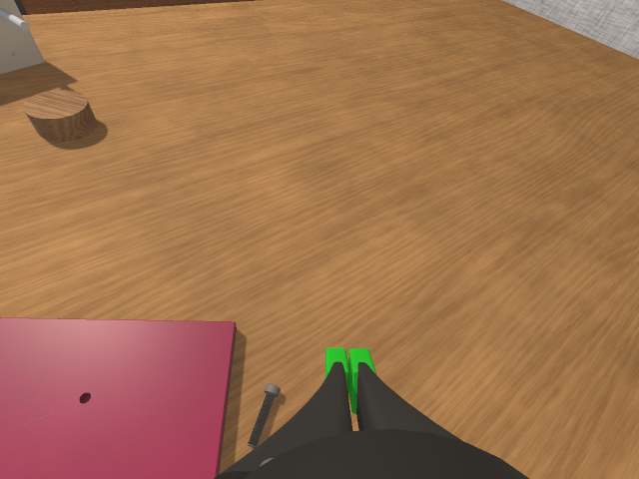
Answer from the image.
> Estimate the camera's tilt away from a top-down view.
39°
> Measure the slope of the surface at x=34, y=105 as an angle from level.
0°
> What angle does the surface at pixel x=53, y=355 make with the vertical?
90°
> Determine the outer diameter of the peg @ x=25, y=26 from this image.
0.7 centimeters
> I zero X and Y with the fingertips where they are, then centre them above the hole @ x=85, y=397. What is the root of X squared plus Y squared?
11.1 centimeters
